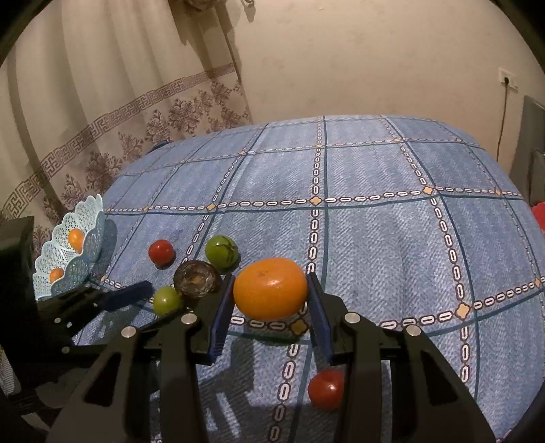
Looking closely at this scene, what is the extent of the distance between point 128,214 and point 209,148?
20.2cm

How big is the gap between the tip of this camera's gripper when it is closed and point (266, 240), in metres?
0.07

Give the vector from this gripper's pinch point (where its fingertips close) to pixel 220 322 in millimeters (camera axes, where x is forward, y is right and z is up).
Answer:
(-51, -22, -3)

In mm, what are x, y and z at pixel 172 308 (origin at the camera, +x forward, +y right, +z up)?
(149, -80, -68)

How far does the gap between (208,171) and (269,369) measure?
28.4 cm

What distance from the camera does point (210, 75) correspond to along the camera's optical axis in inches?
32.01

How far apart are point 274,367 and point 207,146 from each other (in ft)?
1.34

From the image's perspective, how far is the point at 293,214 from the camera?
210mm

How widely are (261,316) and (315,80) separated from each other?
1.03 meters

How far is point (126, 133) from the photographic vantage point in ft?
1.61

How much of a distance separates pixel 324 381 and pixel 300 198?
0.18 metres

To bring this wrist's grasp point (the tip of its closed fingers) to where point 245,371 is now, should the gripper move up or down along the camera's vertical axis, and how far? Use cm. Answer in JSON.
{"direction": "down", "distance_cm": 6.4}

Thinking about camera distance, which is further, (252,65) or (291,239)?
(252,65)

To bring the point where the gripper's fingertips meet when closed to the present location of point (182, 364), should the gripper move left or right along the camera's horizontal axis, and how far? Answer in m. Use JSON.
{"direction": "left", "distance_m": 0.028}

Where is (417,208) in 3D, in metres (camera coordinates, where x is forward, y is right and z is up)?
(0.168, 0.143, 0.016)

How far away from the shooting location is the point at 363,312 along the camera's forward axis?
127 mm

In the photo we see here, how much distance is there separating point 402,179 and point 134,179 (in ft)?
1.60

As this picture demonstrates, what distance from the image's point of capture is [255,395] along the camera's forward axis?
0.342 ft

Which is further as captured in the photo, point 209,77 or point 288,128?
point 209,77

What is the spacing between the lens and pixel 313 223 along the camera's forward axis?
0.645ft

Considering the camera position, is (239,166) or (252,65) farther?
(252,65)

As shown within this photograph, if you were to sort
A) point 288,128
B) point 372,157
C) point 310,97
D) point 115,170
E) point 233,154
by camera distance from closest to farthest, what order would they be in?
point 372,157
point 233,154
point 288,128
point 115,170
point 310,97

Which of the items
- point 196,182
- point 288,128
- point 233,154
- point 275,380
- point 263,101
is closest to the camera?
point 275,380

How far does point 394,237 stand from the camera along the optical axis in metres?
0.16

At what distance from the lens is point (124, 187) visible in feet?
1.22

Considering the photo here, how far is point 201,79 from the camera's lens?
752 mm

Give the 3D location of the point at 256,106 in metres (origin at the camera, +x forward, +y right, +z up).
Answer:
(0.975, -0.077, 0.623)
